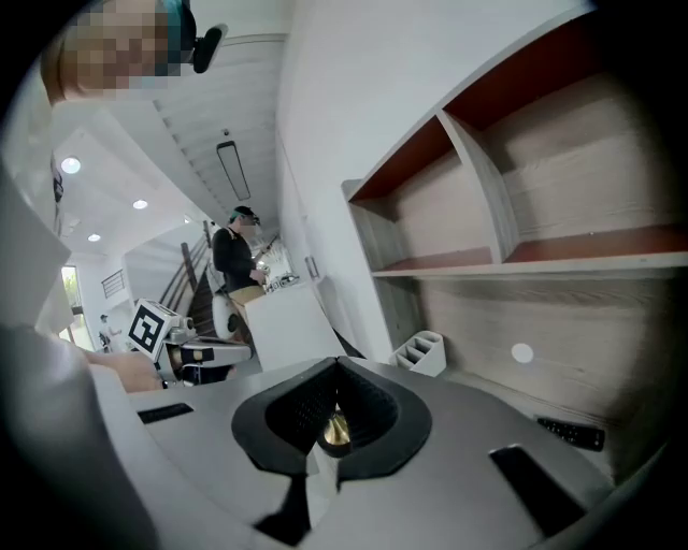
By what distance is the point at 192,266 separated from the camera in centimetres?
361.6

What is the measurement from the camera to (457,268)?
0.208 m

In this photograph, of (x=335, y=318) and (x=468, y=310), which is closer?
(x=468, y=310)

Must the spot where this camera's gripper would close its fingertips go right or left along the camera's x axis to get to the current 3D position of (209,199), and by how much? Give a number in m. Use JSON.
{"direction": "left", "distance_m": 2.335}

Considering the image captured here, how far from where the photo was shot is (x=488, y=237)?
153 millimetres

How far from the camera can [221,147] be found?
44.44 inches

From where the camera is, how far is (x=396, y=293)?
18.54 inches

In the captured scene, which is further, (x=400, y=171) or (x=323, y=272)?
(x=323, y=272)

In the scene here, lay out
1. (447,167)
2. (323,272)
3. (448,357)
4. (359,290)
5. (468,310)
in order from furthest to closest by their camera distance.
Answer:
(323,272), (359,290), (448,357), (468,310), (447,167)

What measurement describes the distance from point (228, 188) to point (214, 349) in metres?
3.230

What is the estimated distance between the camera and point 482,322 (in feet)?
0.989

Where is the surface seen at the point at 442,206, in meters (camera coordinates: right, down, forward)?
(0.222, -0.154, 0.316)

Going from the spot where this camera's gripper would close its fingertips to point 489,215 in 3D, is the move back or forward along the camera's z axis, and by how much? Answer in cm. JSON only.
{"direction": "forward", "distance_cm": 3.7}

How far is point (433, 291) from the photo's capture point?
418 millimetres

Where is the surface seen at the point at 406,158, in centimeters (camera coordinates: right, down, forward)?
(12.1, -22.1, 25.7)

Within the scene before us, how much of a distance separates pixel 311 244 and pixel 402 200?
1.272 meters

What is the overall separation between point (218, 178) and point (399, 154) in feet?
9.735

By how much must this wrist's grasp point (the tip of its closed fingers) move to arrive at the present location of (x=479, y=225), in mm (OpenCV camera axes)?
(272, -150, 146)

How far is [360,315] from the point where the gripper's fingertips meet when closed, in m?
0.924

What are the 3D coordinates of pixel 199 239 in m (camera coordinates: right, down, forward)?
(-5.036, -1.268, 4.524)

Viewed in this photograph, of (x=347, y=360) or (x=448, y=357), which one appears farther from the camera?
(x=448, y=357)

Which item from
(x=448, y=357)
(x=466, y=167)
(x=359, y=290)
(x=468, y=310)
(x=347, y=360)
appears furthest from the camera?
(x=359, y=290)

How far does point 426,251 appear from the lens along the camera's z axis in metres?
0.401

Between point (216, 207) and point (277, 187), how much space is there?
4.390ft

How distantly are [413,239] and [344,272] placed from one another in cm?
62.5

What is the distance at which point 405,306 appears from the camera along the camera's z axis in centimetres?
48.2

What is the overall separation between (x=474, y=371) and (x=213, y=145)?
9.310ft
